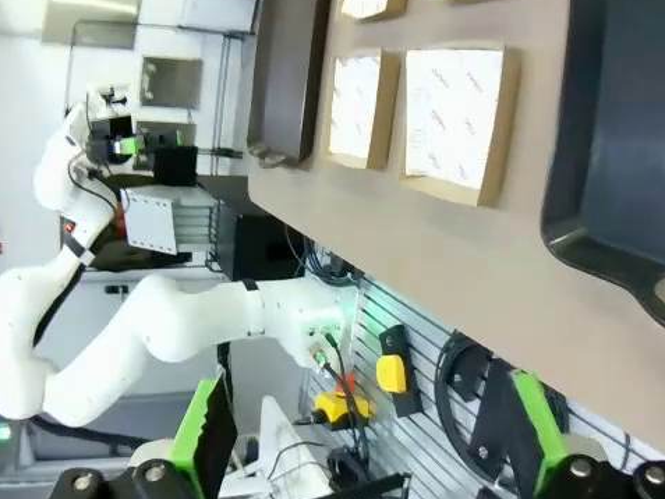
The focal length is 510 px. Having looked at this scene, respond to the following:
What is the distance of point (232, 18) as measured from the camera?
3.898 metres

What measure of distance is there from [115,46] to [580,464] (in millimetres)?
4329

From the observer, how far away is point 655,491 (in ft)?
0.273

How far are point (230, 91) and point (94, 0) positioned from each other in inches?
56.85

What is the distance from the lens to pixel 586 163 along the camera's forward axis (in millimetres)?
340

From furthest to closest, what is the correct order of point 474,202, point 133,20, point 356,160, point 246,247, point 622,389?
1. point 133,20
2. point 246,247
3. point 356,160
4. point 474,202
5. point 622,389

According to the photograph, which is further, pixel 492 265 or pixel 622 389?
pixel 492 265

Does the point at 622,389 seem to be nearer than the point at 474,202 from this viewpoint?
Yes

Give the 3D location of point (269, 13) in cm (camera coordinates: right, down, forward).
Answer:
(-13.0, -47.5, 94.0)

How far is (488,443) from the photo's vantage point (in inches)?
24.52

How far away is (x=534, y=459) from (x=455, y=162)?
0.410 m

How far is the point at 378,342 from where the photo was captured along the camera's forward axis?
0.893 metres

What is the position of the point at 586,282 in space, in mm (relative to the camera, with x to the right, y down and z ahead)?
(192, 25, 350)

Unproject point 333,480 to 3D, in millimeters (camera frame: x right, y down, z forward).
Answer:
(-1, 466, 951)

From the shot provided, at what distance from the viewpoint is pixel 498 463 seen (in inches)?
23.89

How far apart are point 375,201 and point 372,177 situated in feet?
0.104

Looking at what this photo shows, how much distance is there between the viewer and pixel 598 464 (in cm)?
9.4

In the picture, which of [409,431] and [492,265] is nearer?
[492,265]

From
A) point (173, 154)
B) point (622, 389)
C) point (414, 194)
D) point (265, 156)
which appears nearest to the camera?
point (622, 389)

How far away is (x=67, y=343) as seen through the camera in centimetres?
390.8

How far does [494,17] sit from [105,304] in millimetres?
4190

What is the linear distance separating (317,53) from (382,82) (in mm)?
223

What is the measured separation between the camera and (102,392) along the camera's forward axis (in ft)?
2.691
